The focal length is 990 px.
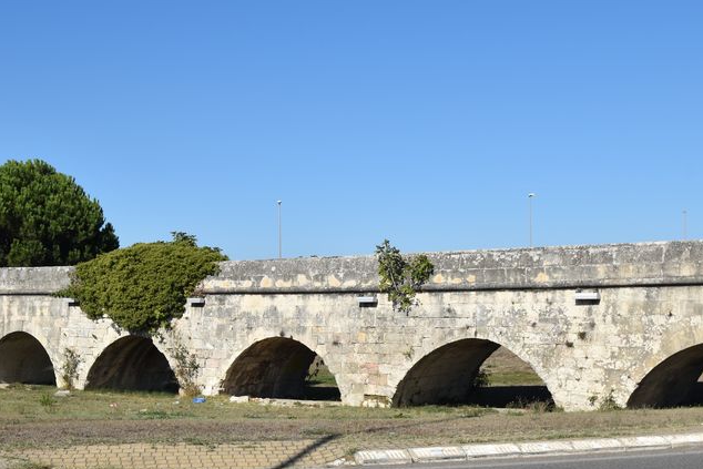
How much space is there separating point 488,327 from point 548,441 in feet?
26.8

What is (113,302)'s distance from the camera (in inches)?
939

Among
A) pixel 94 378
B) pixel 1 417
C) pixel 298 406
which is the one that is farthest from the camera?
pixel 94 378

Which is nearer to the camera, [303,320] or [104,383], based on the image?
[303,320]

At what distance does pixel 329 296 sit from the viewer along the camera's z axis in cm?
2028

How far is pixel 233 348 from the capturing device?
2187cm

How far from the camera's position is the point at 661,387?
17.4 metres

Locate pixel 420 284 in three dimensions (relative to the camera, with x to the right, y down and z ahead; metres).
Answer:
(1.33, 0.96, 18.98)

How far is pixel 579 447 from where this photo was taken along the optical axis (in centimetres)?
966

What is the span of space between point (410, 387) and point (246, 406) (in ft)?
11.0

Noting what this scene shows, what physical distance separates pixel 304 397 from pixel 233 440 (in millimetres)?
15084

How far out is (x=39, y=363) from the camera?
3116cm

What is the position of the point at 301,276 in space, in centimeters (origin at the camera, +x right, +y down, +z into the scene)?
(-106, 89, 2070)

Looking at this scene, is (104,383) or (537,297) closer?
(537,297)

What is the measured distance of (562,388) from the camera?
56.6 ft

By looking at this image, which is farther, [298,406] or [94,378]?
[94,378]

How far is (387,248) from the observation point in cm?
1951

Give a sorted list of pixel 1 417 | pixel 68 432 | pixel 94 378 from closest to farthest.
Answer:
pixel 68 432 → pixel 1 417 → pixel 94 378

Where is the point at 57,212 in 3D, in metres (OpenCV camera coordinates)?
(-13.52, -1.01, 45.16)

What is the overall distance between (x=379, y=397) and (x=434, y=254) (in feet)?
9.92

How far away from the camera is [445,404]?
20.8m

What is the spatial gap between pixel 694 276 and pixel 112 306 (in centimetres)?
1391

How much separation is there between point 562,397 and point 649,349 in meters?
1.82
